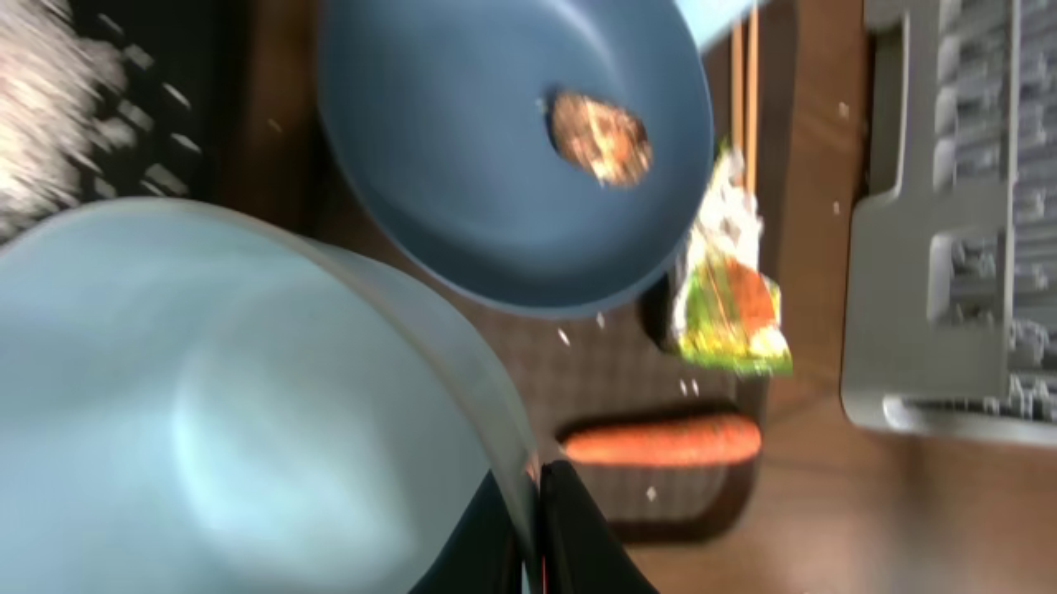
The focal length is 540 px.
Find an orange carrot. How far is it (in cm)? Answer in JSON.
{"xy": [710, 439], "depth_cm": 31.2}
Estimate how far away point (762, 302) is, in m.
0.264
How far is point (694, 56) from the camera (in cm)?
28.7
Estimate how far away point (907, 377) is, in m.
0.369
